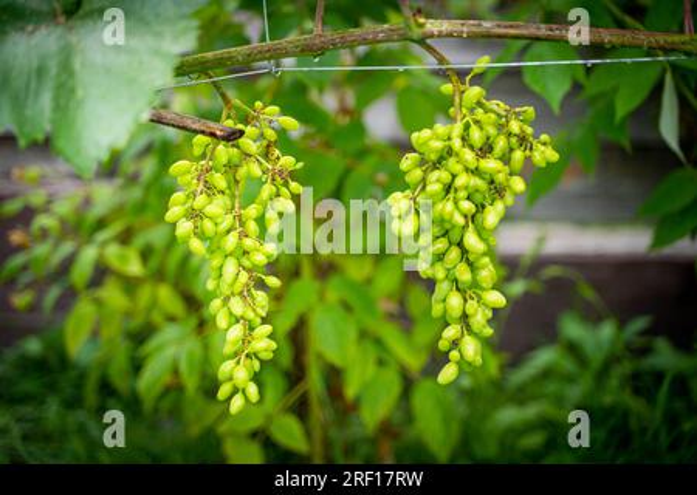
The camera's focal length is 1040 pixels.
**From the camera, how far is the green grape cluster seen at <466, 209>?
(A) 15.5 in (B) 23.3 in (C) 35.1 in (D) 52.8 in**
(B)

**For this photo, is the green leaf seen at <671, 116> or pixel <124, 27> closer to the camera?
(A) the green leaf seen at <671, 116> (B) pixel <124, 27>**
(B)

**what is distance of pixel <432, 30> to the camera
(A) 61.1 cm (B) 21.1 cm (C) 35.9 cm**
(A)

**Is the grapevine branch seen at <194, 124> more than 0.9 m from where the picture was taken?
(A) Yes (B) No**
(B)

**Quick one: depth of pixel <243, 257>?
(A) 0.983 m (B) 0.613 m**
(B)

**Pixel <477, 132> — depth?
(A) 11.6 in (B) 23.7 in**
(B)

